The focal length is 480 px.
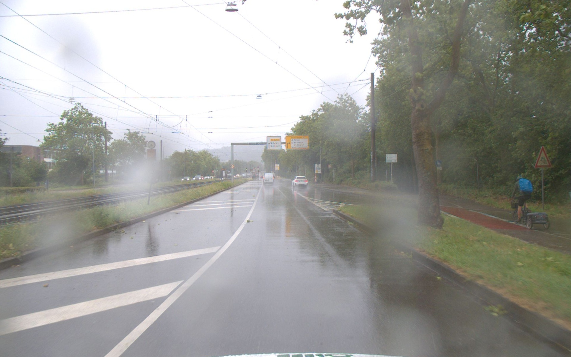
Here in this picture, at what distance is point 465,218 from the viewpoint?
18.0 metres

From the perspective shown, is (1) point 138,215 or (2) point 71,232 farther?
(1) point 138,215

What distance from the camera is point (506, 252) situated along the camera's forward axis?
29.9ft

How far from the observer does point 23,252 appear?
837 cm

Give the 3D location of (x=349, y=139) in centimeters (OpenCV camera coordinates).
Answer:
(738, -424, 5967)

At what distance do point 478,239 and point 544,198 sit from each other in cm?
2014

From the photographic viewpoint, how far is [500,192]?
31324mm

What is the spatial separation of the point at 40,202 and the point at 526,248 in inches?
982

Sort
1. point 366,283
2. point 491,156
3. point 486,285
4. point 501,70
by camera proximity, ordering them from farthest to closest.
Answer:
point 491,156
point 501,70
point 366,283
point 486,285

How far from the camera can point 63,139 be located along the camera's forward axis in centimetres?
7915

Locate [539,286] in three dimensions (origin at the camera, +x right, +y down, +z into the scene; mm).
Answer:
(2978, 1265, 5747)

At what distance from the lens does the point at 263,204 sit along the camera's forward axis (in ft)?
243

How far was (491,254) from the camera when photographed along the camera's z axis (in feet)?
27.0

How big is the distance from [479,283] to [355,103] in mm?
56945

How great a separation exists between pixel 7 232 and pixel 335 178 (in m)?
66.0

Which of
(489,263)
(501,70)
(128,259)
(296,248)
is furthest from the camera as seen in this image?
(296,248)

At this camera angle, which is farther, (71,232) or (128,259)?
(71,232)

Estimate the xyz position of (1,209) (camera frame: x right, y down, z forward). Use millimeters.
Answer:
(-13169, 1489, 21931)

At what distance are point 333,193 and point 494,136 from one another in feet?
146

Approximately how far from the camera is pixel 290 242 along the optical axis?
242 feet

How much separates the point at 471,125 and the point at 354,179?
21.7m

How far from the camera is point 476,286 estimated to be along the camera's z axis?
6.55 m

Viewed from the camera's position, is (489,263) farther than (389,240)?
No
